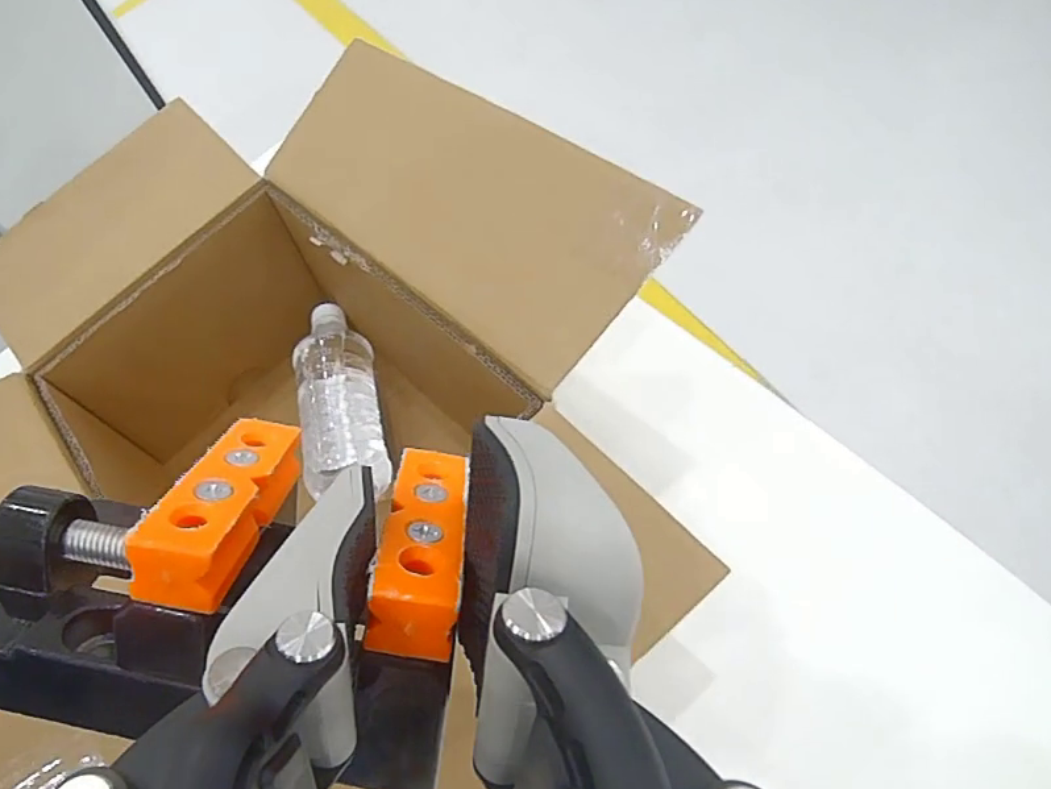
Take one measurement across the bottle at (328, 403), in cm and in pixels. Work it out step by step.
Actual size ≈ 6.3 cm
Opposite edges: (299, 406), (379, 399)
Apparent size = √((379 − 299)² + (406 − 399)²) = 80 px
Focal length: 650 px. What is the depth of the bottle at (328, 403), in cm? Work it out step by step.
Distance = focal length × actual size ÷ apparent size = 650 × 6.3 ÷ 80 = 51.2 cm
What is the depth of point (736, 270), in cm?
125.5
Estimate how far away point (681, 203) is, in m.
0.320
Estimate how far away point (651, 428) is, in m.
0.472
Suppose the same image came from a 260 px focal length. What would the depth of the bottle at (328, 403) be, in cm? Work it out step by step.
Distance = focal length × actual size ÷ apparent size = 260 × 6.3 ÷ 80 = 20.5 cm
